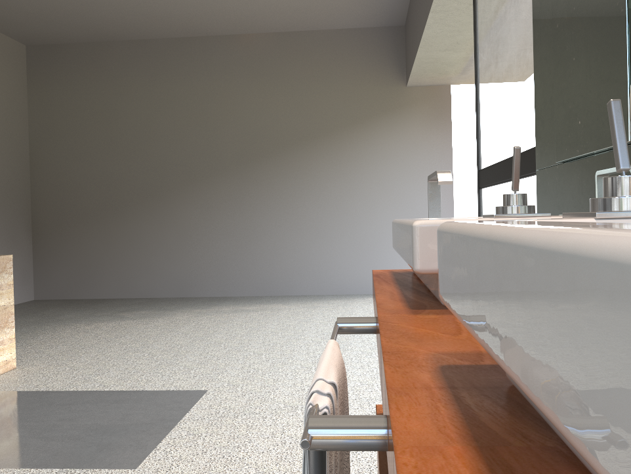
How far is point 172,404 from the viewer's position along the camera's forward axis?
279 centimetres

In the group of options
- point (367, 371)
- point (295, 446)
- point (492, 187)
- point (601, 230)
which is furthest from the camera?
point (492, 187)

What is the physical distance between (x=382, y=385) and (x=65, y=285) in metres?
6.91

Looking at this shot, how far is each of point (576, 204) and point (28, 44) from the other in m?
7.12

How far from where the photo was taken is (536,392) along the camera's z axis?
0.86 feet

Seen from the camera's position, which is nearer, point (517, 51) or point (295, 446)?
point (295, 446)

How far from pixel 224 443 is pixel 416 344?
1780 mm

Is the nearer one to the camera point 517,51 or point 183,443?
point 183,443

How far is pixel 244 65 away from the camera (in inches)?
261

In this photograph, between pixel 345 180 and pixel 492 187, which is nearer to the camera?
pixel 492 187

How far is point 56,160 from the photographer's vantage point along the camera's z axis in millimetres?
6849

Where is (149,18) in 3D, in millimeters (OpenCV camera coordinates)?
(-1735, -2276, 6040)

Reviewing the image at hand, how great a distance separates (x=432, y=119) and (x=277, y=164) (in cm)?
182

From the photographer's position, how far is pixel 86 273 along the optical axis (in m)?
6.86

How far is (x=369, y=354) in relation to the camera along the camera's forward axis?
3.68 meters

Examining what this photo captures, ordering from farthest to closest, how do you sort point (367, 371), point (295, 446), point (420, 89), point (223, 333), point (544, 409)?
1. point (420, 89)
2. point (223, 333)
3. point (367, 371)
4. point (295, 446)
5. point (544, 409)

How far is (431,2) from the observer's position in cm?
400

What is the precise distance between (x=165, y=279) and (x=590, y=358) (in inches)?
270

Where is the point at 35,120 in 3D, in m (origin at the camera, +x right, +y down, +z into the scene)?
(-3.30, -1.37, 6.86)

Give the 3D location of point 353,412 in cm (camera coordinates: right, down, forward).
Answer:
(17, 78, 260)

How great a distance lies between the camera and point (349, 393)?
2.88 meters

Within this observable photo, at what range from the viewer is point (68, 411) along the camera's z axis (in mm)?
2735

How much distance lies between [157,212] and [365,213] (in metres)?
2.41
